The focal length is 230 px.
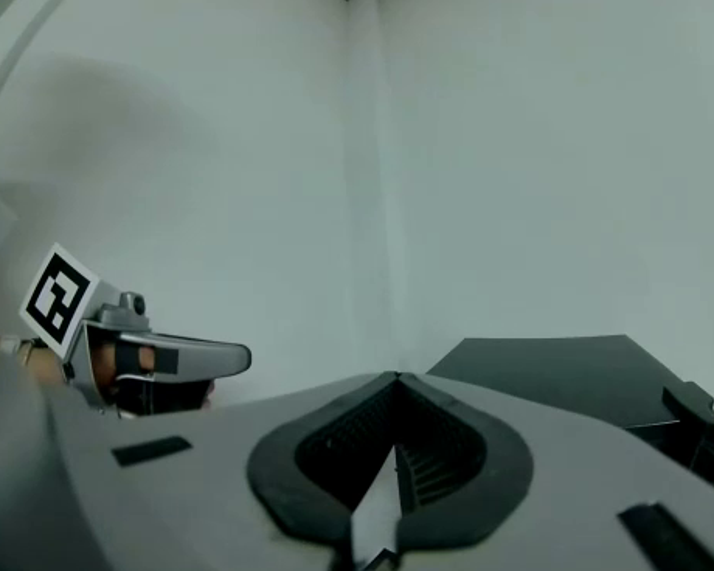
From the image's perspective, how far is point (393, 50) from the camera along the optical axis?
61.3 cm

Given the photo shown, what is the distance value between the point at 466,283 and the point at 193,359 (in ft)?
1.823

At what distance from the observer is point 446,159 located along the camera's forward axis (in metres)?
0.545

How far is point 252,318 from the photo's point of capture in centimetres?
52.0

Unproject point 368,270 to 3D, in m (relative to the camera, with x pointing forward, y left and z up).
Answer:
(0.676, -0.033, 0.042)

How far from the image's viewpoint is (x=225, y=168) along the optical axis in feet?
1.540

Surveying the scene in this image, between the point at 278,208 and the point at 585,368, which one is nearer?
the point at 585,368

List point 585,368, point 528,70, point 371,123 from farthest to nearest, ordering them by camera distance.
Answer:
point 371,123, point 528,70, point 585,368

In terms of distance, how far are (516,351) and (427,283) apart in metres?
0.289

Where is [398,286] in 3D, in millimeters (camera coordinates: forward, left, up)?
(640, -113, -3)

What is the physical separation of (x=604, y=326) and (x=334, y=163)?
2.809 ft

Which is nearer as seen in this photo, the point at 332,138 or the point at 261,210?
the point at 261,210

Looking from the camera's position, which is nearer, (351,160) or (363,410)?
(363,410)

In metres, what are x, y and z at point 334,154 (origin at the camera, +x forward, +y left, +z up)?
(0.693, 0.084, 0.418)

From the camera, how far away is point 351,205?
2.328 feet

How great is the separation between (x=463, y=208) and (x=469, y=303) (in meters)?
0.245

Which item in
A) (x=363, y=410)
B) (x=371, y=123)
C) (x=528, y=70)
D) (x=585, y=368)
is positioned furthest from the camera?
(x=371, y=123)

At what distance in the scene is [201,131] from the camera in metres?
0.417

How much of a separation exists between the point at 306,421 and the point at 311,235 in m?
0.603

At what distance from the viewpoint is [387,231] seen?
0.628 m

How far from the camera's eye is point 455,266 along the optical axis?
0.560 meters

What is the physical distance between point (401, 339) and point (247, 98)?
2.502ft

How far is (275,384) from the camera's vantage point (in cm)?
54.7
